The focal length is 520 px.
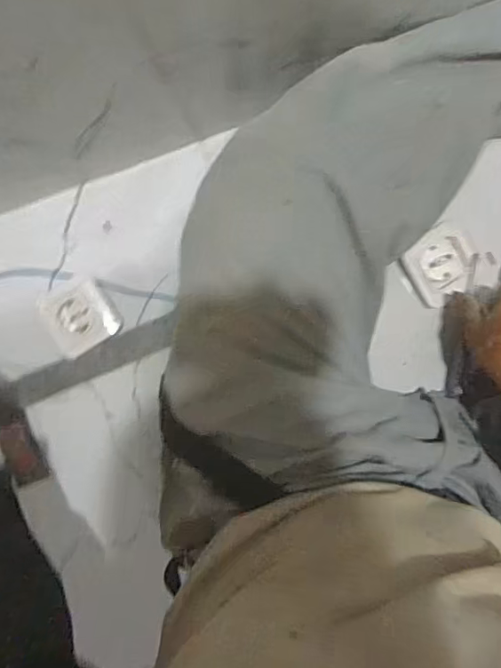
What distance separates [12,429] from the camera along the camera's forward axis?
2.127 feet

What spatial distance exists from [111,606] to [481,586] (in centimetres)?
46.8

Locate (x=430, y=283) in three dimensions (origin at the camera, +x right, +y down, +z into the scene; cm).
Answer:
(20.1, -5.6, 58.1)

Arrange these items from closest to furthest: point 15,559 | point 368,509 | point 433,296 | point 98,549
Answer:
point 368,509
point 15,559
point 433,296
point 98,549

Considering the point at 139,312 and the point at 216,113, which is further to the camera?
the point at 139,312

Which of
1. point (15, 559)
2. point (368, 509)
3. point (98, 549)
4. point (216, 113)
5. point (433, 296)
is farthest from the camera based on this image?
point (98, 549)

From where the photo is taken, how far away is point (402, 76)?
43.6 centimetres

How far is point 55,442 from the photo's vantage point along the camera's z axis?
2.121ft

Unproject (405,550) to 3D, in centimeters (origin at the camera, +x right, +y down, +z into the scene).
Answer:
(10.5, 14.7, 35.4)

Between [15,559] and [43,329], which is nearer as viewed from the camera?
[15,559]

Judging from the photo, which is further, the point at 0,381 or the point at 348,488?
the point at 0,381

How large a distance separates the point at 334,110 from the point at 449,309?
0.887 ft

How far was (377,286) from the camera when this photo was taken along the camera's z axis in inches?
19.63

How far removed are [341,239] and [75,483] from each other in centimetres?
44.6

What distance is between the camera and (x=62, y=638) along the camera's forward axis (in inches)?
17.96

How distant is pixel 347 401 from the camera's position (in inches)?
18.27

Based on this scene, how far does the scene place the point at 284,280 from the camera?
0.411 metres

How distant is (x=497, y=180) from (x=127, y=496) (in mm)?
567

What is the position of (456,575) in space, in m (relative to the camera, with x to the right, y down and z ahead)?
(0.129, 0.151, 0.327)

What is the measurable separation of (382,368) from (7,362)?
0.457 metres

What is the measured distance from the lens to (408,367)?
1.966 feet

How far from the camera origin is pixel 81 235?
0.638 meters

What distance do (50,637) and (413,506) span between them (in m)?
0.329
